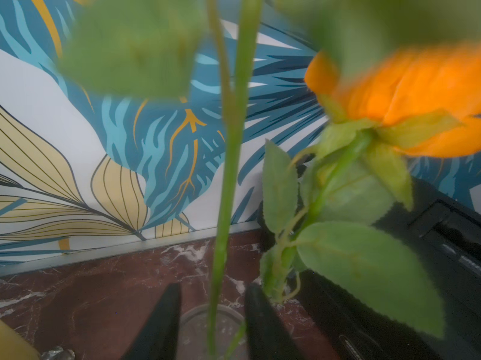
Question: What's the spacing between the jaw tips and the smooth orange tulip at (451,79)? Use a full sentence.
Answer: The straight-line distance between the gripper tips and the smooth orange tulip at (451,79) is 119 millimetres.

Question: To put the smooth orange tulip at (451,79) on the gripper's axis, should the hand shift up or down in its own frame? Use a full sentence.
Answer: In the gripper frame, pointing straight at the smooth orange tulip at (451,79) requires the gripper to move up.

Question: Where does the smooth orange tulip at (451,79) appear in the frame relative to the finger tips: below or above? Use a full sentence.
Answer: In the frame, the smooth orange tulip at (451,79) is above the finger tips.

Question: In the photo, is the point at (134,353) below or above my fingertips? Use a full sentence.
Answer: In the photo, the point at (134,353) is below the fingertips.

